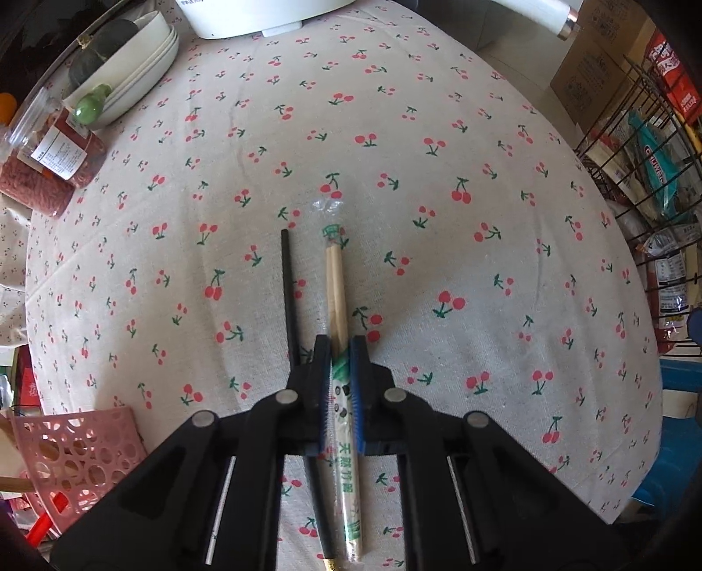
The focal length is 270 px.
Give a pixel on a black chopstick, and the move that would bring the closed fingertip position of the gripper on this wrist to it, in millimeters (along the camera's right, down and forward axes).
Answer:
(290, 298), offset (-24, -23, 3)

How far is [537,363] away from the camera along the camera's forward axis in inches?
4.43

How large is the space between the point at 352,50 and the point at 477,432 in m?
0.27

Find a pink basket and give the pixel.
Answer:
[75, 457]

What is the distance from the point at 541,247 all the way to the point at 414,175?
3.47 inches

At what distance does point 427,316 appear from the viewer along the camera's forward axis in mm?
126

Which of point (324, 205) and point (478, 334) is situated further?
point (324, 205)

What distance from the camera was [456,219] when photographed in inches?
5.34

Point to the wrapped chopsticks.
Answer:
[337, 285]

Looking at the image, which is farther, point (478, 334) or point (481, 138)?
point (481, 138)

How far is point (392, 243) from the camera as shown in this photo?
0.14m

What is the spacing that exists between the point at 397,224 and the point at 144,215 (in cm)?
17.5

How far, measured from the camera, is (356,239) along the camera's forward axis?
0.14 m

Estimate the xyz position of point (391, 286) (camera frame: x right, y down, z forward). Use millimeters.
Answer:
(26, 5, 131)

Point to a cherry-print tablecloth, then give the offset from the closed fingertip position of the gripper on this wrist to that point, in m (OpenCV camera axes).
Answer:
[439, 246], offset (0.052, -0.050, 0.003)

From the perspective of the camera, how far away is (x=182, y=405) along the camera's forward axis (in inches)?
4.97

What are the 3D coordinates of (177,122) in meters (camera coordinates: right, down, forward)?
(-0.139, -0.132, 0.173)

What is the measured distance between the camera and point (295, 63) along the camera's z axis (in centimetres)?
17.6

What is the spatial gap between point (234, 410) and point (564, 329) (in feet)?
0.63

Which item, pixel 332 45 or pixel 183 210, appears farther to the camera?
pixel 332 45

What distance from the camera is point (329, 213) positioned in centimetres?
14.3
